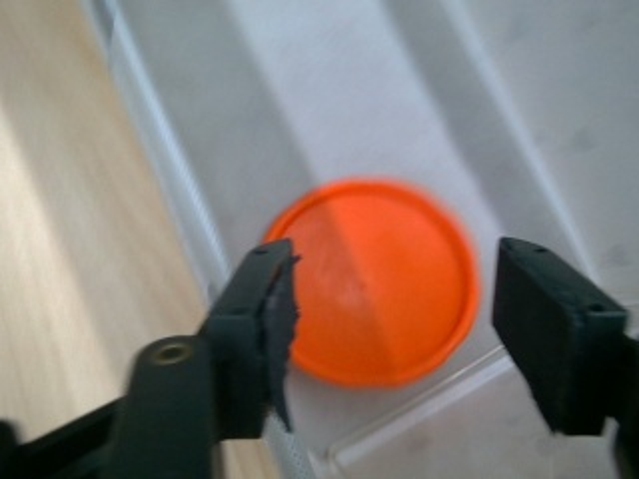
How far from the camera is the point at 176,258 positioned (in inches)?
12.02

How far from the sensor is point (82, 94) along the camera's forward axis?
322 millimetres

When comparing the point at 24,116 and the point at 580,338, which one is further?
the point at 24,116

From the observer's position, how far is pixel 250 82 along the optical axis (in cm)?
33.6

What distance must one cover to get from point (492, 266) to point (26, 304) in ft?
1.049

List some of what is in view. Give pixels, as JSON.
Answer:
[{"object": "orange disc", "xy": [376, 280]}]

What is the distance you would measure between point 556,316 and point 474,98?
32.5cm

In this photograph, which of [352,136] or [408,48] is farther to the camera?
[408,48]

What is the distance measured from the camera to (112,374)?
287mm

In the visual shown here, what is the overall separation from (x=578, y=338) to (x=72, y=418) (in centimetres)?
30.1

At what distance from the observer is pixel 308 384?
0.296 m

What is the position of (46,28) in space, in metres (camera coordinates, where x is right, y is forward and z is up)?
(-0.195, 0.330, 0.152)

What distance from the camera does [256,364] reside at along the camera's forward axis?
74 millimetres

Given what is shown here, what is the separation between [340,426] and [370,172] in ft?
0.602

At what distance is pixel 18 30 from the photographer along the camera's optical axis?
32.8 centimetres

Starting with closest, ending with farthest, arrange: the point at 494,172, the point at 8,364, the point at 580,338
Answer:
1. the point at 580,338
2. the point at 8,364
3. the point at 494,172

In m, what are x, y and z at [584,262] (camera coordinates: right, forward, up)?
(0.215, 0.333, -0.019)

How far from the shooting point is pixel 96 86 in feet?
1.066
